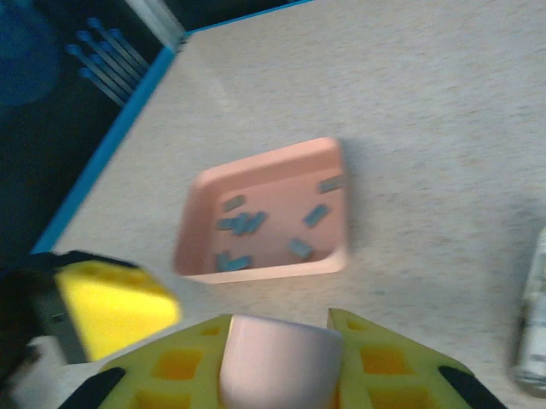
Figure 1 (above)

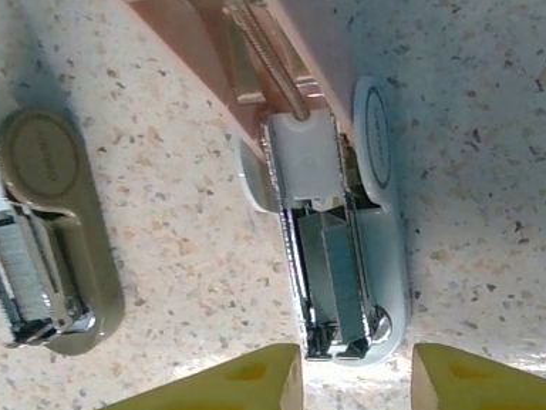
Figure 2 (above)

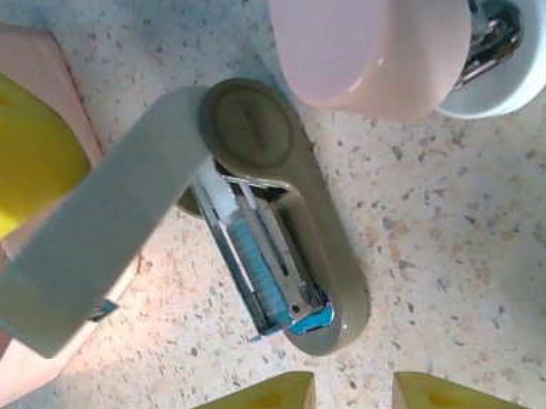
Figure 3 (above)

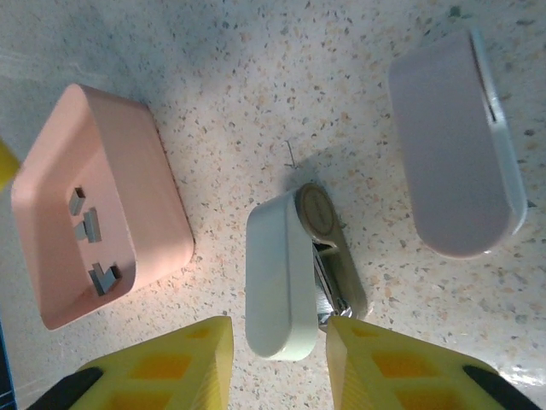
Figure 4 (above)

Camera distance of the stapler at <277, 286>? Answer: around 0.116 m
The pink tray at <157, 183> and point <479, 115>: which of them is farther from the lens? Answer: the pink tray at <157, 183>
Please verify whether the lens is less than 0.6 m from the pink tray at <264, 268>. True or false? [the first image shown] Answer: true
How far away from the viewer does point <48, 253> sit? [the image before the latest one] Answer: around 0.105 m
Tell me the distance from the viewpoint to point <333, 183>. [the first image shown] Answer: around 0.339 m
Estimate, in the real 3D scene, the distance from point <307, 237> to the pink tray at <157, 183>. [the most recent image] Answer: around 0.112 m
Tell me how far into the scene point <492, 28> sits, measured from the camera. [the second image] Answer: around 0.111 m
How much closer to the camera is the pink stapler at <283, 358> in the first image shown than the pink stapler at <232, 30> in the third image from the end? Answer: 0.035 m
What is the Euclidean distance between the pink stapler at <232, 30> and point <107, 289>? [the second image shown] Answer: around 0.092 m
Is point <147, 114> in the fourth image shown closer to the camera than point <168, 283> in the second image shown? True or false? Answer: false
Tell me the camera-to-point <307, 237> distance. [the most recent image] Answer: around 0.127 m
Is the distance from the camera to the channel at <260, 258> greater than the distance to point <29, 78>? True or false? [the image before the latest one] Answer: false
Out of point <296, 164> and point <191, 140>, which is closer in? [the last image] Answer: point <296, 164>
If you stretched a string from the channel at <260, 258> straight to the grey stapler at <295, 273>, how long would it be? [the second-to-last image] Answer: around 0.008 m
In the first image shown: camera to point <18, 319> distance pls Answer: around 0.165 m
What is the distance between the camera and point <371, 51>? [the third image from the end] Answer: around 0.121 m
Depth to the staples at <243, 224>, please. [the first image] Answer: around 0.368 m
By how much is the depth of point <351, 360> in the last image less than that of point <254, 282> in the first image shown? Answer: 0.267 m
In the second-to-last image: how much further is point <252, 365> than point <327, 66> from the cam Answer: around 0.100 m
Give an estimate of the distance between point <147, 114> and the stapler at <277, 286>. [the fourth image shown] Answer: around 0.160 m
